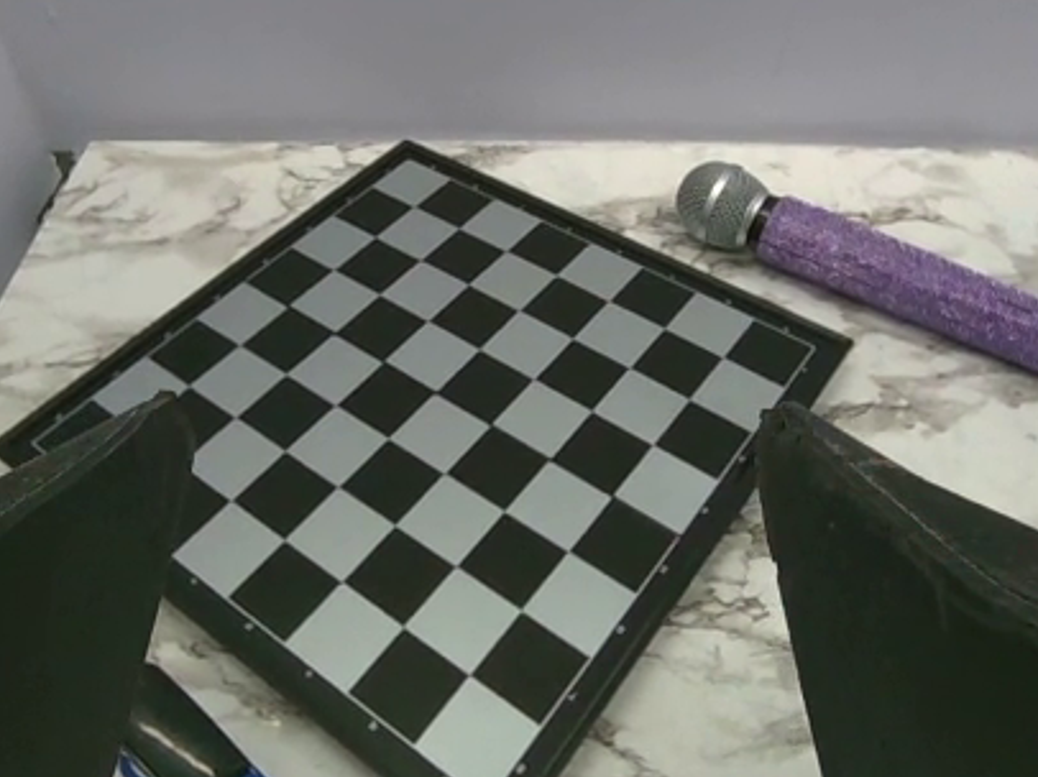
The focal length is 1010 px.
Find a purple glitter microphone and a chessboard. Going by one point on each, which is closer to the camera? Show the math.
Purple glitter microphone: pixel (724, 210), depth ≈ 58.8 cm
Chessboard: pixel (474, 415), depth ≈ 50.2 cm
Compare the depths: 50.2 < 58.8
Closer: chessboard
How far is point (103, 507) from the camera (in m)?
0.120
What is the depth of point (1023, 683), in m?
0.072
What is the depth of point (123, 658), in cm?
12.6
